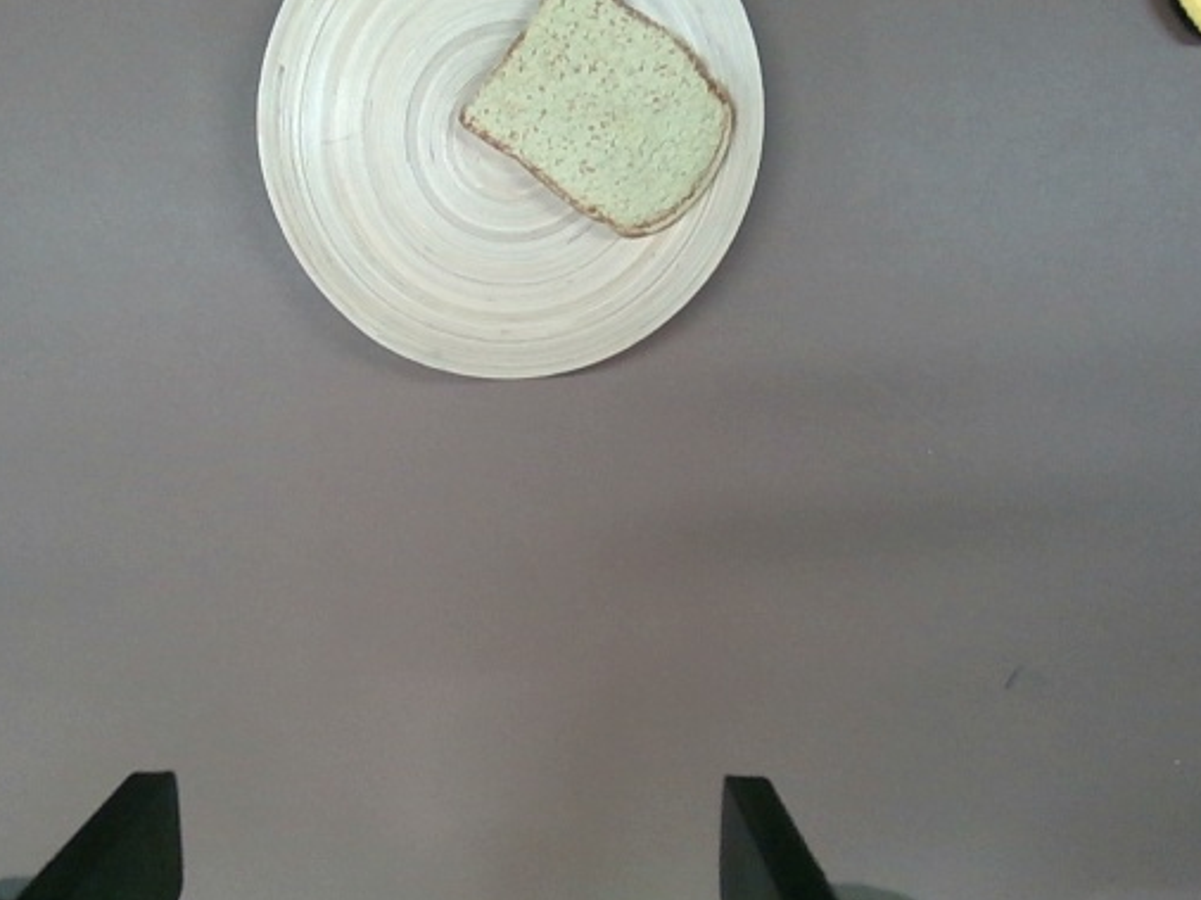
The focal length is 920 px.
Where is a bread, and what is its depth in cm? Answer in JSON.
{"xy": [601, 98], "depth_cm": 54.7}
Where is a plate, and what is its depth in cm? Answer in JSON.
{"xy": [376, 188], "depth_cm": 57.9}
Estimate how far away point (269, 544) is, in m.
0.641
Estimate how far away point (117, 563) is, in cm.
64.8
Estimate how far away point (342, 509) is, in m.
0.635
